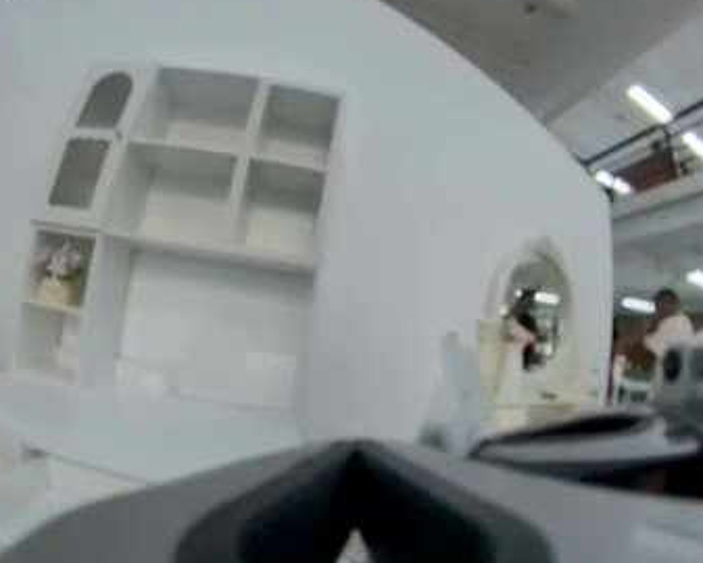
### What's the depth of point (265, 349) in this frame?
The estimated depth of point (265, 349) from the camera is 110.3 cm.

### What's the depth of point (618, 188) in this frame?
The estimated depth of point (618, 188) from the camera is 349.4 cm.

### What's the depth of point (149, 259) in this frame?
The estimated depth of point (149, 259) from the camera is 105.1 cm.

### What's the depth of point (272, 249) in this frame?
The estimated depth of point (272, 249) from the camera is 114.7 cm.

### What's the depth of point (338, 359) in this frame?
The estimated depth of point (338, 359) from the camera is 115.7 cm.

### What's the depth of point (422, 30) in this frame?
The estimated depth of point (422, 30) from the camera is 143.0 cm.

